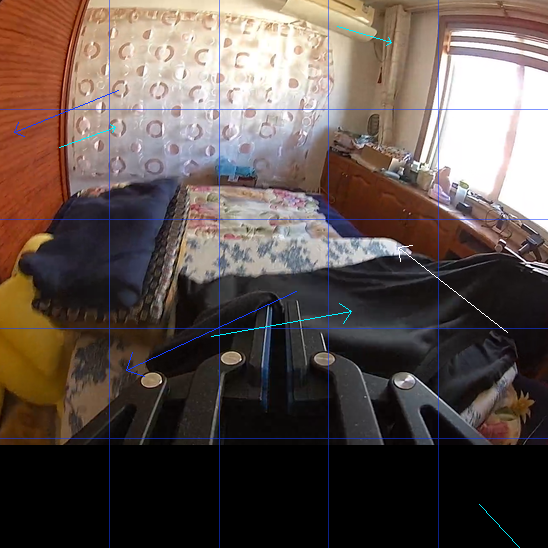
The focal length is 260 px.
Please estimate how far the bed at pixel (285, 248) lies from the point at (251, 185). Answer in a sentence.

The 3D distance between the bed at pixel (285, 248) and the point at (251, 185) comes to 1.51 meters.

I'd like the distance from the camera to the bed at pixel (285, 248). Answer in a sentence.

The camera is separated from the bed at pixel (285, 248) by 0.48 meters.

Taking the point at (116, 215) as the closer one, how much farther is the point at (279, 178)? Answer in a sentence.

How much farther the point at (279, 178) is than the point at (116, 215) from the camera: 1.98 meters.

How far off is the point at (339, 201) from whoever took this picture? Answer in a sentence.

The range from the camera to the point at (339, 201) is 2.20 meters.

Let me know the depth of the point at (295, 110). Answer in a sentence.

The distance between the camera and the point at (295, 110) comes out to 2.04 meters.

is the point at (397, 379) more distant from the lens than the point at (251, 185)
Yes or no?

No.

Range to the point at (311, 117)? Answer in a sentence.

The distance between the lens and the point at (311, 117) is 2.11 meters.

